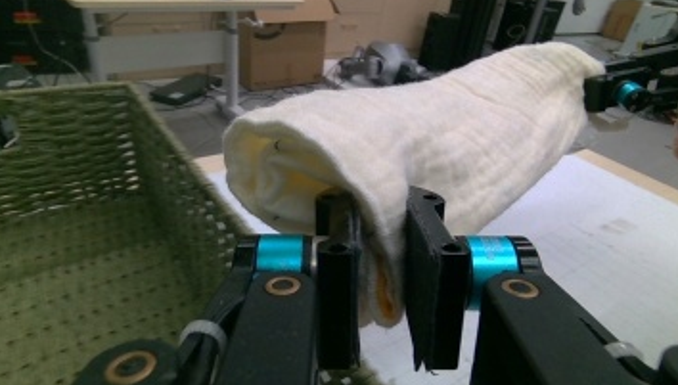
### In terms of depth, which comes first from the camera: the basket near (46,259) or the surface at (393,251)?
surface at (393,251)

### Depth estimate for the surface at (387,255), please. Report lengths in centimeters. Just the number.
9.6

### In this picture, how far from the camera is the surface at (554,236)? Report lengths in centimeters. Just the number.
45.9

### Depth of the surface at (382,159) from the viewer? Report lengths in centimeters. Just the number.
10.5

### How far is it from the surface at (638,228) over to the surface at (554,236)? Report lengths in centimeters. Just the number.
12.4

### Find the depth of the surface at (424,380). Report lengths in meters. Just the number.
0.290

